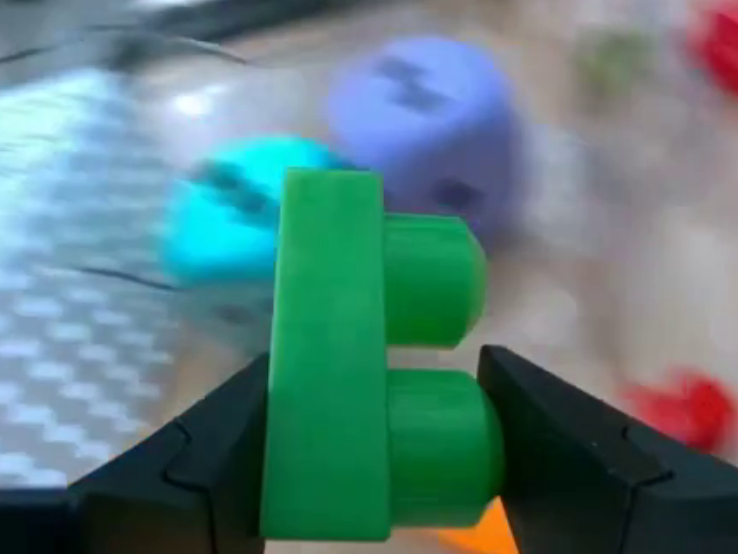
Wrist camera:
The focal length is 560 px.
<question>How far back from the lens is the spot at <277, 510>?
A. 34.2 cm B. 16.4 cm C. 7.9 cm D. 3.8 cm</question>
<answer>C</answer>
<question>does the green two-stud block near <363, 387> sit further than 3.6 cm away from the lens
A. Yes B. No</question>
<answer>A</answer>
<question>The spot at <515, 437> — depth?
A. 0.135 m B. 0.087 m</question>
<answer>B</answer>
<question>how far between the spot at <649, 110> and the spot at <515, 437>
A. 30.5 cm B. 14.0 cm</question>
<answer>A</answer>
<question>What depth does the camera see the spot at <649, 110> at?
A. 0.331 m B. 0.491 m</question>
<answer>A</answer>
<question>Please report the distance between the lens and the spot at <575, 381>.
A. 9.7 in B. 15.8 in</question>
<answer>A</answer>
